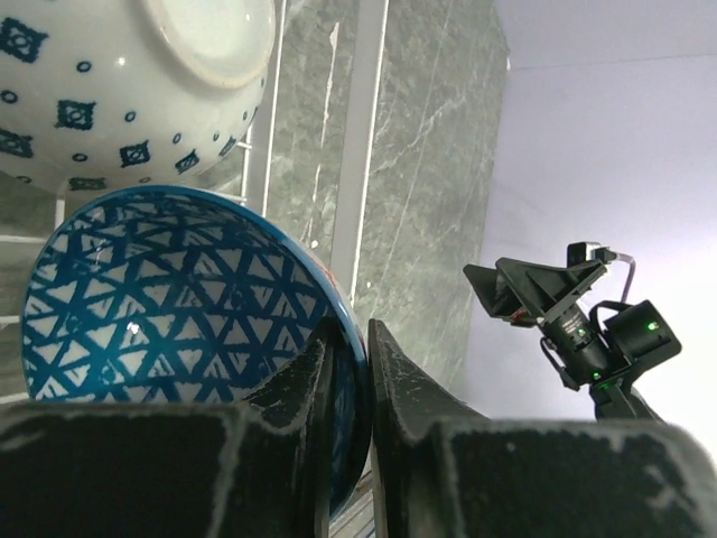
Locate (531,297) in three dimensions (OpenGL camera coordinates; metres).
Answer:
(0.200, -0.029, -0.502)

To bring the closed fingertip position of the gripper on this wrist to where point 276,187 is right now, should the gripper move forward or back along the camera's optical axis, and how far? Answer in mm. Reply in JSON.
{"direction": "forward", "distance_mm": 157}

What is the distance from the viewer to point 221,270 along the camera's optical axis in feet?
0.545

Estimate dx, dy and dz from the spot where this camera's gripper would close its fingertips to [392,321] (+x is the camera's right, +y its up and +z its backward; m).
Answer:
(0.040, -0.040, -0.374)

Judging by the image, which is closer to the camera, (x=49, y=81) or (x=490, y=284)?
(x=49, y=81)

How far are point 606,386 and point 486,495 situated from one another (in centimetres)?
56.9

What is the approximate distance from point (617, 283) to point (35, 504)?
920 mm

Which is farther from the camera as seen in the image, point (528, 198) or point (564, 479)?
point (528, 198)

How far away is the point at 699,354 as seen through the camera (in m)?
0.742

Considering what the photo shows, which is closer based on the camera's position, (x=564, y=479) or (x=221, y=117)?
(x=564, y=479)

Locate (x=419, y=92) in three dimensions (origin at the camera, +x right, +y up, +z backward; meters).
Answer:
(0.071, 0.206, -0.502)

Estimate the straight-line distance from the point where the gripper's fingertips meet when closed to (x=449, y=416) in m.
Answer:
0.075

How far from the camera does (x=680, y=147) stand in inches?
30.34

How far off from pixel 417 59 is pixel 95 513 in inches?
20.75

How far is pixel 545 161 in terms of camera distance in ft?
2.857

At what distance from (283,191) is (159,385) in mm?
175

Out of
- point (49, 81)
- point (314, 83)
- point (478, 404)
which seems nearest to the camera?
point (49, 81)

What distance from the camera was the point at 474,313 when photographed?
0.915 meters

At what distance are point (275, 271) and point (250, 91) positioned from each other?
0.201 feet

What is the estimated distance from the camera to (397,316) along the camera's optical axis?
536 millimetres

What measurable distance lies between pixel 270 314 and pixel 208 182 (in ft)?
0.402

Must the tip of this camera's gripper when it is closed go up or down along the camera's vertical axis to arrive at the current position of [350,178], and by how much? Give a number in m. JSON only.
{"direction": "up", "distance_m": 0.060}

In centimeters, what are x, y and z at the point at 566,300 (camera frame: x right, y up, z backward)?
(24.1, -3.3, -50.4)

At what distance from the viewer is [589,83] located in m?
0.843

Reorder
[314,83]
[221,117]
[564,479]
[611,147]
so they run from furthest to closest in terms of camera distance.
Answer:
[611,147]
[314,83]
[221,117]
[564,479]

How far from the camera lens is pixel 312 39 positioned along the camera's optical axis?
317 mm

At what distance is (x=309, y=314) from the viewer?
160 millimetres
